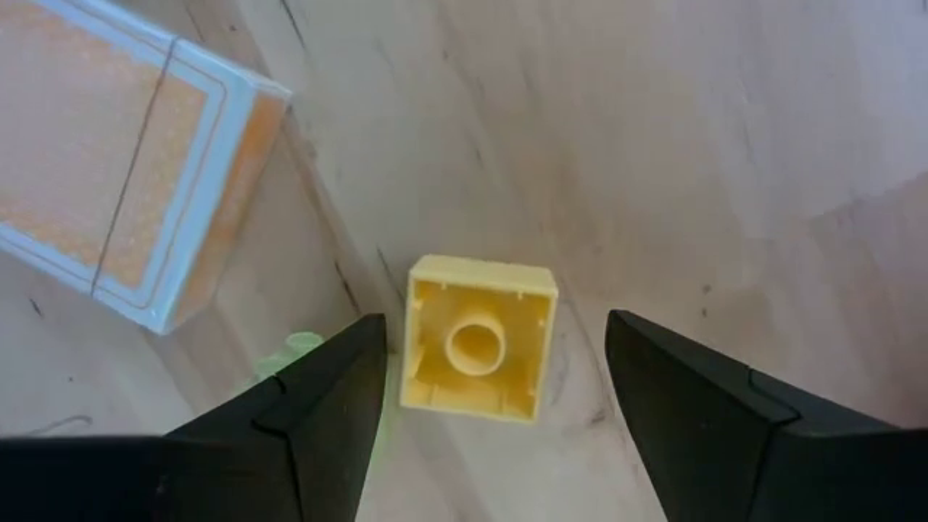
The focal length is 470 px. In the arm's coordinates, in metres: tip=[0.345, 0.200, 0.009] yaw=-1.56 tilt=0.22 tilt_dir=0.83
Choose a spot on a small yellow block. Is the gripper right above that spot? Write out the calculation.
Small yellow block: at (479, 341)
Where the gripper would land: (506, 338)
Error right in the image ≈ -0.006 m
Error up in the image ≈ 0.000 m
Image right, in the arm's axes = (cos(yaw), sin(yaw)) = (cos(-1.56), sin(-1.56)) = (0.011, -1.000)
Image up, in the arm's axes = (-sin(yaw), cos(yaw)) = (1.000, 0.011)
Move = error right × image right + error up × image up = -0.006 × (0.011, -1.000) + 0.000 × (1.000, 0.011) = (0.000, 0.006) m
Goal = tip + move = (0.345, 0.200) + (0.000, 0.006) = (0.345, 0.206) m
Length of the move = √(0.000² + 0.006²) = 0.006 m
Lined up (within 0.02 m)? 0.006 < 0.02, so yes
